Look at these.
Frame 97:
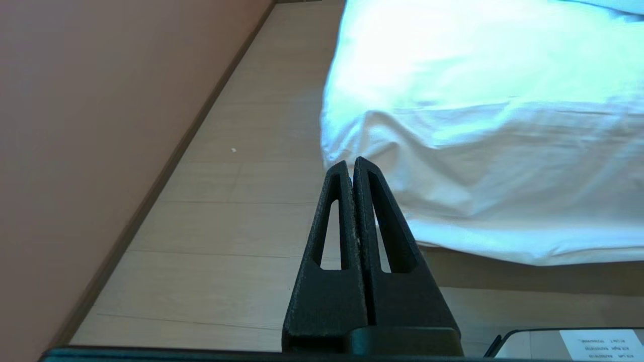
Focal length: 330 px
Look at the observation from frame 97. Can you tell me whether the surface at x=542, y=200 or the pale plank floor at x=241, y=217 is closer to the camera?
The surface at x=542, y=200, it seems.
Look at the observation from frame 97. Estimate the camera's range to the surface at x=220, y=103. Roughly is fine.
146 cm.
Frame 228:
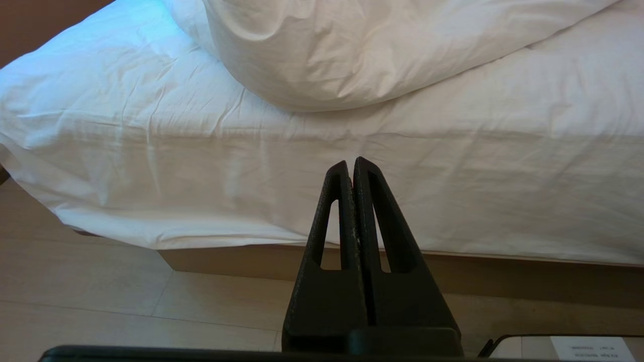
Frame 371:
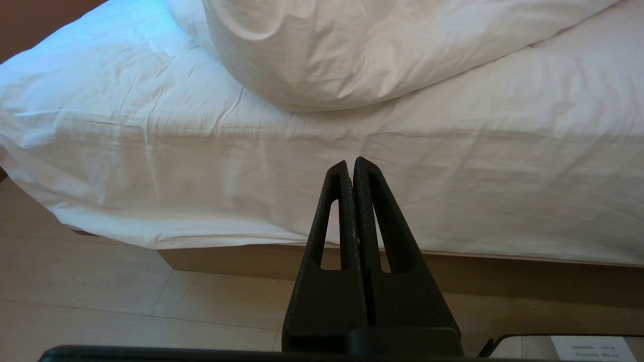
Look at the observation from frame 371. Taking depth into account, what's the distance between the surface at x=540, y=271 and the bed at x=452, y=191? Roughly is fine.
About 38 cm.
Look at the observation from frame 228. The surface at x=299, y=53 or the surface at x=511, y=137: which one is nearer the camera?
The surface at x=299, y=53 is closer.
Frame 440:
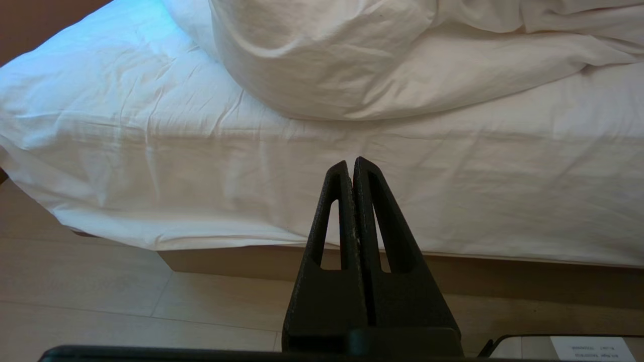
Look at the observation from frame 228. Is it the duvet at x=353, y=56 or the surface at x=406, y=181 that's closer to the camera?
The duvet at x=353, y=56 is closer to the camera.
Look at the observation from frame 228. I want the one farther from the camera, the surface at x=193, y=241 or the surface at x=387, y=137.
The surface at x=193, y=241 is the more distant one.
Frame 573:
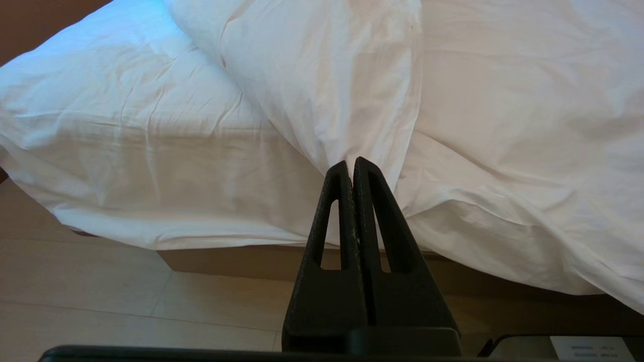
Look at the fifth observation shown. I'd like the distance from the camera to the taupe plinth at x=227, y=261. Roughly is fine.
Close to 80 cm.
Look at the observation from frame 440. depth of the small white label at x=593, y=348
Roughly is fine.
Somewhere near 54 cm.
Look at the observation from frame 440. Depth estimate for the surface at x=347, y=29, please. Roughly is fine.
The depth is 35 cm.
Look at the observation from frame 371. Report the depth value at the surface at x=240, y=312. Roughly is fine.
Somewhere near 80 cm.
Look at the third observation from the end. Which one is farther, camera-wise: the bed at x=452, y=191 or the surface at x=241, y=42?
The farther one is the bed at x=452, y=191.
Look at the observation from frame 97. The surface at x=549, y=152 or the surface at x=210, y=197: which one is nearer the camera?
It looks like the surface at x=549, y=152 is nearer.
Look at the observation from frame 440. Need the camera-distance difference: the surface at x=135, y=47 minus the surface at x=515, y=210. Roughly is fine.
About 13 cm.
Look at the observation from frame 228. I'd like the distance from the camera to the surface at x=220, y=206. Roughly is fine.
Around 56 cm.
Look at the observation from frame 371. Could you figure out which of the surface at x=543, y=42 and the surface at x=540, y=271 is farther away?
I'd go with the surface at x=540, y=271.
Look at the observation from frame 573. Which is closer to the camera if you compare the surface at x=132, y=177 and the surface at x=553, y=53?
The surface at x=553, y=53 is the nearer one.
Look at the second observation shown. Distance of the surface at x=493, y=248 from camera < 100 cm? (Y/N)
Y
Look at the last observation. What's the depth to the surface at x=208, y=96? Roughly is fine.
The surface at x=208, y=96 sits about 46 cm away.
